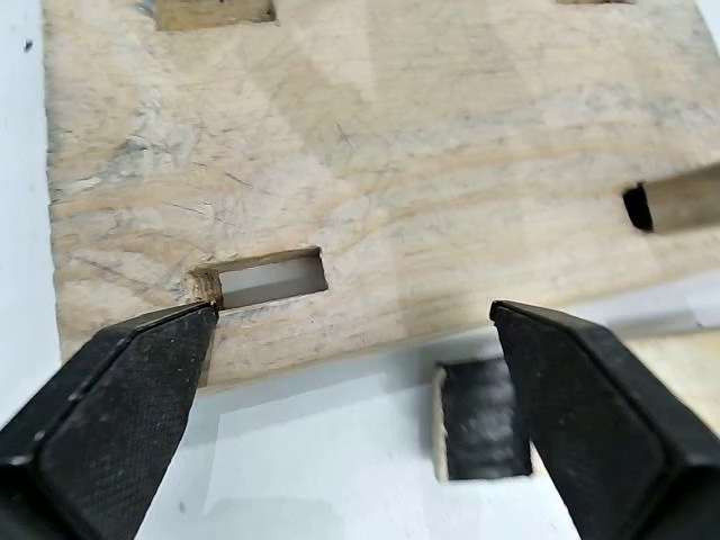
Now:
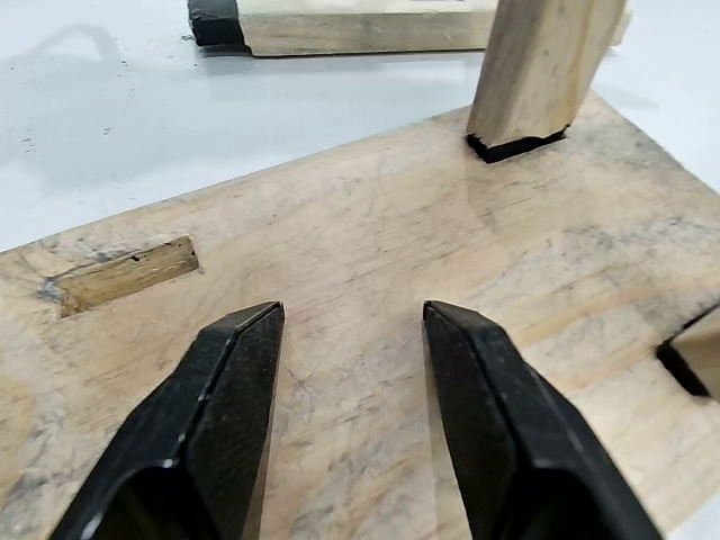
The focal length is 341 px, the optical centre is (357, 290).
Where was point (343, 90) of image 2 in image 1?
out of view
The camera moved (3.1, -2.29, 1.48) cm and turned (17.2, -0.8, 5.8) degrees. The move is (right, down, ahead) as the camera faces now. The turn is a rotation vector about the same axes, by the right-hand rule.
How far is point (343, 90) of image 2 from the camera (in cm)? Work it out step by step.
Same point in image 1: out of view, so can't triangulate
Depth by eye ≈ 18.4 cm
